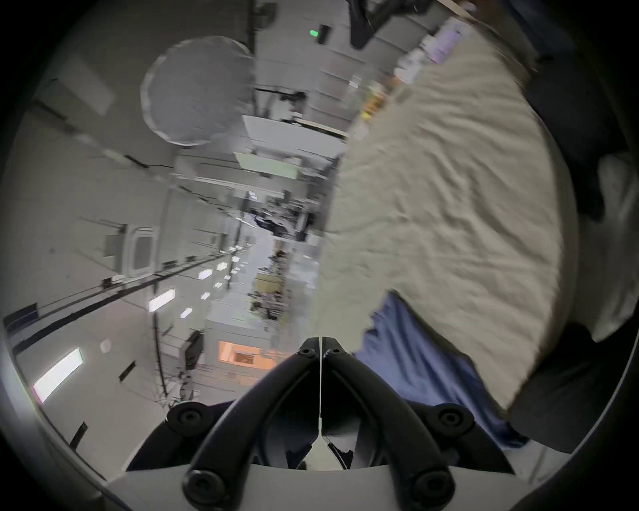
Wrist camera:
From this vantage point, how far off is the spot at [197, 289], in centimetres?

664.7 cm

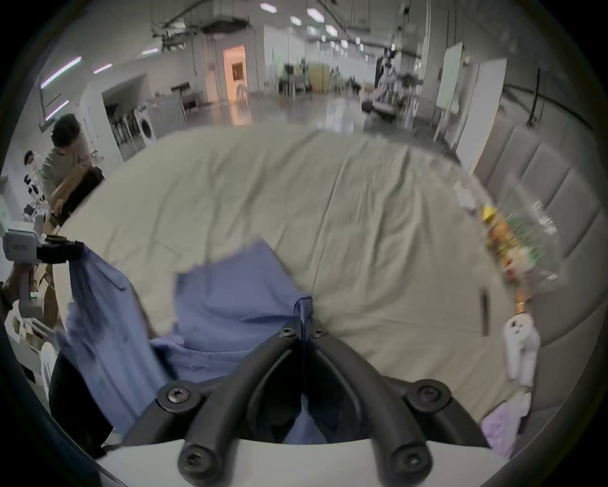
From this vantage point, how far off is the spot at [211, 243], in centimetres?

30.3 cm

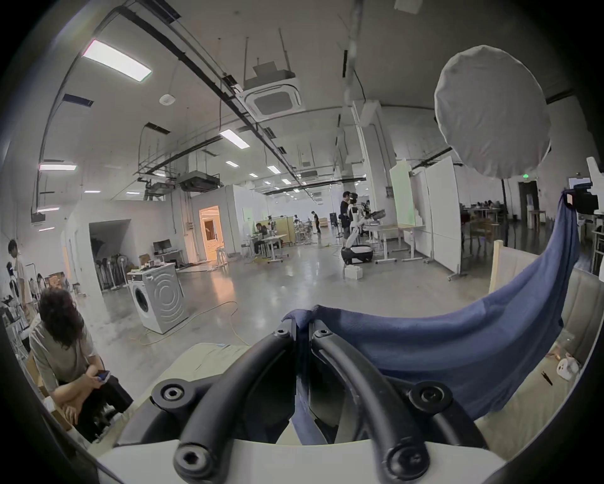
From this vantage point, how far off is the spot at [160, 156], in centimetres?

535.5 cm

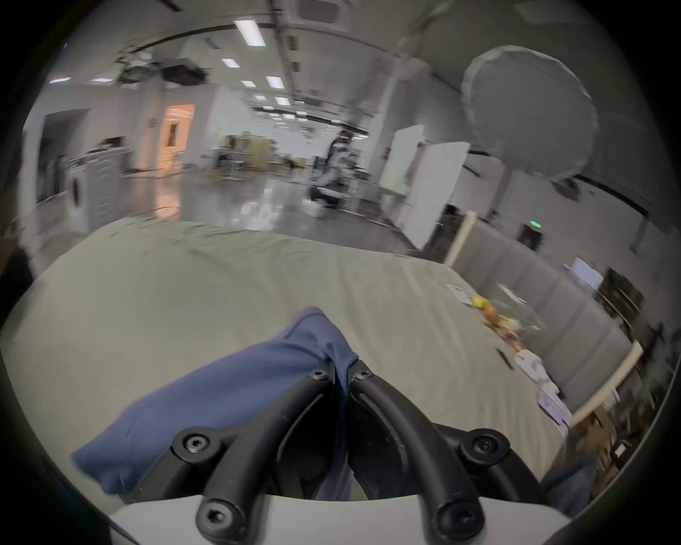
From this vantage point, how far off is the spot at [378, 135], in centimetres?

475.0 cm

